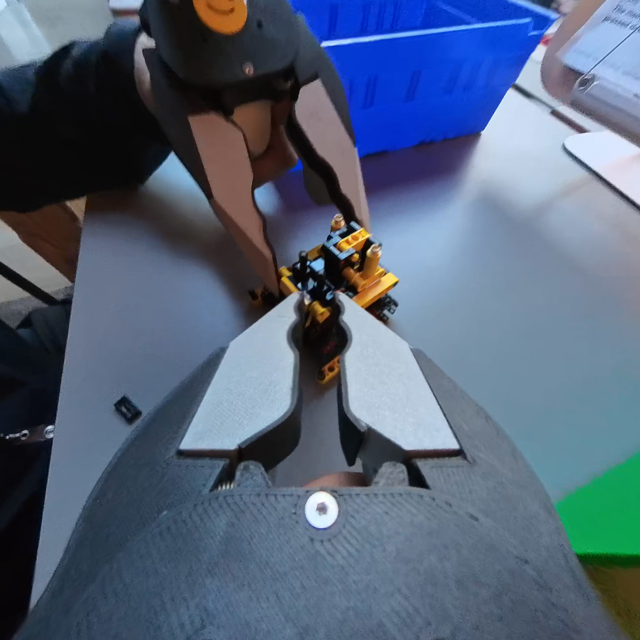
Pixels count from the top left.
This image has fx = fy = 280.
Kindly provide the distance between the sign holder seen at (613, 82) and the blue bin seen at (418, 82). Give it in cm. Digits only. 16
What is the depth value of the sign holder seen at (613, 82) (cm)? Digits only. 24
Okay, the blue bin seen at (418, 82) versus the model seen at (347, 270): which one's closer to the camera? model
